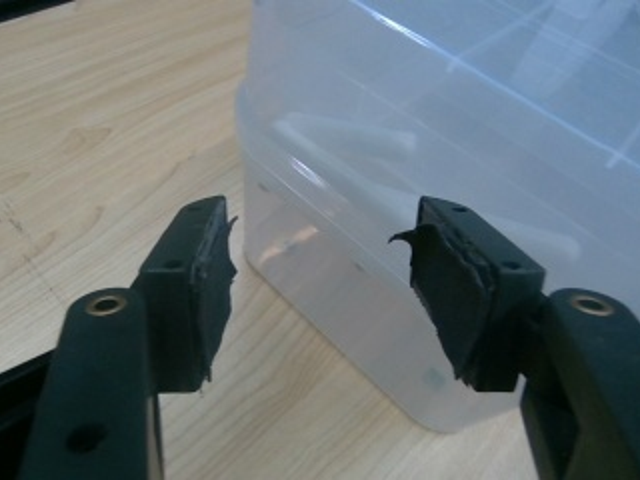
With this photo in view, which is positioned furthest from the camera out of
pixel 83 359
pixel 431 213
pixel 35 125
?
pixel 35 125

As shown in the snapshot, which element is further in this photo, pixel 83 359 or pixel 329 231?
pixel 329 231

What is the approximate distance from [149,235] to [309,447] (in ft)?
0.528

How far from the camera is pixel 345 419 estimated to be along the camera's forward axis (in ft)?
0.753

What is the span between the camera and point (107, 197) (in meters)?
0.287

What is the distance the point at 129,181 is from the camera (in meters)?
0.297

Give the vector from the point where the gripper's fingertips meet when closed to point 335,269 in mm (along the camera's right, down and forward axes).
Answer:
(9, 18, 98)

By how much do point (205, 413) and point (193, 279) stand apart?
0.553ft

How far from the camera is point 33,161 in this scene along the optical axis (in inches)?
11.59

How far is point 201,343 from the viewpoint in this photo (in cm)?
8.0

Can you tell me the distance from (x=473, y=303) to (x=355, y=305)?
0.128 meters

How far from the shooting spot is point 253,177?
20.9 centimetres

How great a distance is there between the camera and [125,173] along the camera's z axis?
301mm

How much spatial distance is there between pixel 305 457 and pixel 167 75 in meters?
0.320

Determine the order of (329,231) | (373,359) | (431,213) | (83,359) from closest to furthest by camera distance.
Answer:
1. (83,359)
2. (431,213)
3. (329,231)
4. (373,359)

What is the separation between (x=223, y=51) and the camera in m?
0.400

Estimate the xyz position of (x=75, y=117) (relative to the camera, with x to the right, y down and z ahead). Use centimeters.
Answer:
(-19.1, -9.6, 32.4)

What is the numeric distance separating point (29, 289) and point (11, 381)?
8.46 inches

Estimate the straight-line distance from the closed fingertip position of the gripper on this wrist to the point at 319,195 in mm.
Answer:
70

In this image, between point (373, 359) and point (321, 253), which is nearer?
point (321, 253)

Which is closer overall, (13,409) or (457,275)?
(13,409)

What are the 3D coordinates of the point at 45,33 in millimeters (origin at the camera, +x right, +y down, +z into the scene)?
(-250, -189, 377)

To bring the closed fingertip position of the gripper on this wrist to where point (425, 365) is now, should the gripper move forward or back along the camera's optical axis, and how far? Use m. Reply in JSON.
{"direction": "forward", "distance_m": 0.093}

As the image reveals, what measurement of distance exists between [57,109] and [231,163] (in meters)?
0.147

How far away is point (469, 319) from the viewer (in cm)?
8.6

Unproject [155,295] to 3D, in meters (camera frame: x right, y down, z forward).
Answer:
(-0.030, 0.010, 0.076)

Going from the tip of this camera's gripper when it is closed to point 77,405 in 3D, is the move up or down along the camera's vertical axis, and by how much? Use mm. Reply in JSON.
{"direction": "down", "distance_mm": 26}
